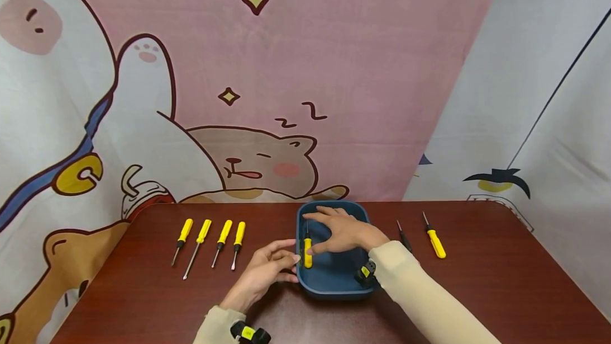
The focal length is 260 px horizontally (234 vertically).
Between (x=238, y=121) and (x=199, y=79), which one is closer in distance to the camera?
(x=199, y=79)

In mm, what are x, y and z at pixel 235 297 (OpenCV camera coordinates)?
(-114, 226, 431)

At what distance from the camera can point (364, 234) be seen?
0.473 meters

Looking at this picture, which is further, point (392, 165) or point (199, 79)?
point (392, 165)

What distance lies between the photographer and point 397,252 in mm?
420

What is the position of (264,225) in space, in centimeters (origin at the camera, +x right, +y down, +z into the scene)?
(-10.6, 15.2, 68.3)

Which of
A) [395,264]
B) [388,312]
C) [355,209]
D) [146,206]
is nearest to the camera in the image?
[395,264]

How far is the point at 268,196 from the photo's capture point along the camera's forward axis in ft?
2.377

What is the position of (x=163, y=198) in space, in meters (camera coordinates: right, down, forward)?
(-0.405, 0.085, 0.740)

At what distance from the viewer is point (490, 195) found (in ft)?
2.385

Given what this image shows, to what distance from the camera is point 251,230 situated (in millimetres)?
661

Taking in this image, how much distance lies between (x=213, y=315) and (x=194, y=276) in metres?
0.181

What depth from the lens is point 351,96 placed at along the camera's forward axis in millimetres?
501

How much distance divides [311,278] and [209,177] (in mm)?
365

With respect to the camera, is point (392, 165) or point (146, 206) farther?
point (146, 206)

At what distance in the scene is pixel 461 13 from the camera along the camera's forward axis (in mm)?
399

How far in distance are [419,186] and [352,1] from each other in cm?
50.9

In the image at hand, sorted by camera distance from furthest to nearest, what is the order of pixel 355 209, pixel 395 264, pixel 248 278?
pixel 355 209 → pixel 248 278 → pixel 395 264

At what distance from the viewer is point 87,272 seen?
0.560 m

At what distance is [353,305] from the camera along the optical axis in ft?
1.697

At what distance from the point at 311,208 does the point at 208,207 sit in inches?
11.93

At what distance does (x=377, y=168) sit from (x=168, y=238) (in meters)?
0.545

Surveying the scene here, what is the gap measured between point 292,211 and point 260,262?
26.6 cm
